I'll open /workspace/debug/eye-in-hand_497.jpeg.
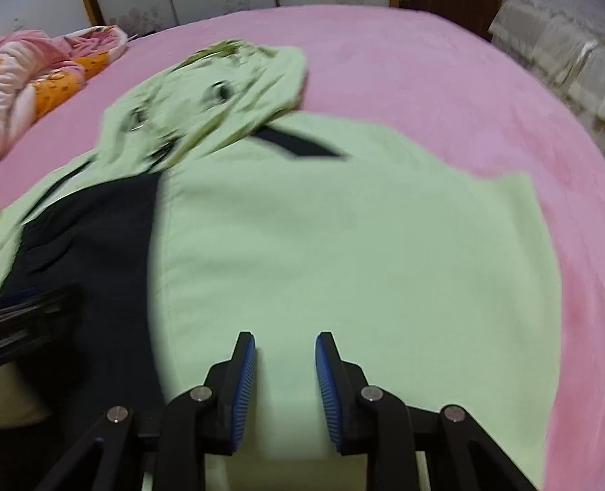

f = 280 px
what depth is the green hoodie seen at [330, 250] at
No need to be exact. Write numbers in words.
Sixteen centimetres
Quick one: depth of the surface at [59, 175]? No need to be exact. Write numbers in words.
Twenty-five centimetres
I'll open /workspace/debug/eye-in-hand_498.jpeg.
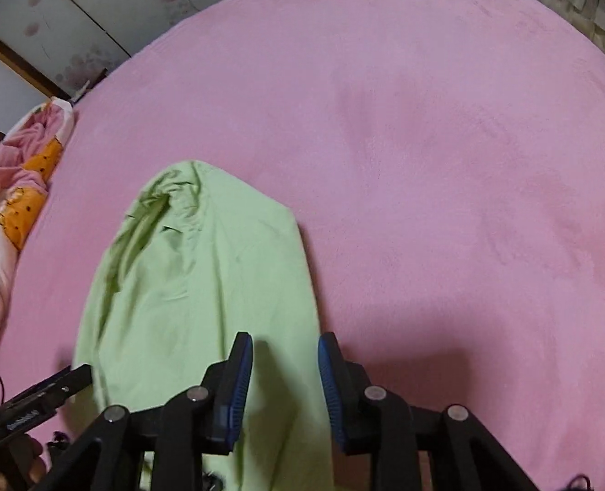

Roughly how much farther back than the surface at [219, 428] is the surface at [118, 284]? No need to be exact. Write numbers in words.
Fourteen centimetres
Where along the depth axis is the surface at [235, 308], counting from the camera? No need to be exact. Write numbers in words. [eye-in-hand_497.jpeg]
Fourteen centimetres
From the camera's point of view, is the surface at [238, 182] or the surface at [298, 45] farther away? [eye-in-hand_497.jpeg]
The surface at [298, 45]
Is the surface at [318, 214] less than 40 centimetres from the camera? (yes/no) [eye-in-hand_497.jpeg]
Yes
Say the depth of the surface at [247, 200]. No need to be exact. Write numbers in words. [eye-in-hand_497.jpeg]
Eighteen centimetres
